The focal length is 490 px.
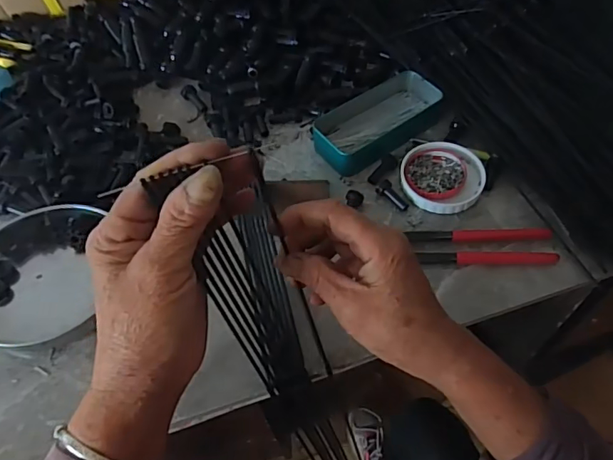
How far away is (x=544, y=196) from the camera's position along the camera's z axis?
49.2 centimetres

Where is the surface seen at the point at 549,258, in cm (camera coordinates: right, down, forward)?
(23.8, 2.8, 45.5)

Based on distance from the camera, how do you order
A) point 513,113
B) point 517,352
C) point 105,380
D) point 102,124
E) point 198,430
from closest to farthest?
point 105,380 → point 513,113 → point 102,124 → point 517,352 → point 198,430

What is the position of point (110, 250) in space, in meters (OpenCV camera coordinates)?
(-0.099, 0.010, 0.268)

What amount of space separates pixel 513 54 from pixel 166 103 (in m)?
0.424

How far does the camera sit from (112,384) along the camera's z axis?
0.258m

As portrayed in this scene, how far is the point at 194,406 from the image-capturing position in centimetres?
41.0

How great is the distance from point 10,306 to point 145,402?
0.298m

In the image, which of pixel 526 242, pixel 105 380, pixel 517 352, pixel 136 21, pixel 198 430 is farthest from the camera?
pixel 198 430

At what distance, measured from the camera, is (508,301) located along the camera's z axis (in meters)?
0.443

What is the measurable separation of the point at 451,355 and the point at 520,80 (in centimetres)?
38.4

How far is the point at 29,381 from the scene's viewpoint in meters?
0.442

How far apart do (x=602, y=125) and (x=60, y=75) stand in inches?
24.77

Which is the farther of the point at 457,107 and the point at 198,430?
the point at 198,430

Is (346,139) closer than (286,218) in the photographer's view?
No

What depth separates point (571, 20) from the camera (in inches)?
21.12

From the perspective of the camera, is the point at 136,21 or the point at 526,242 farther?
the point at 136,21

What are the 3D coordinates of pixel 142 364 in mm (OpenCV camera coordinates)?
(-79, 67, 257)

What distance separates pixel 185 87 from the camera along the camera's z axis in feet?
2.078

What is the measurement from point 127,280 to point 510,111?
450 millimetres

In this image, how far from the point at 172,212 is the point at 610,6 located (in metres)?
0.538

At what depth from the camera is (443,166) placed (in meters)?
0.530

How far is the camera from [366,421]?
3.560 feet
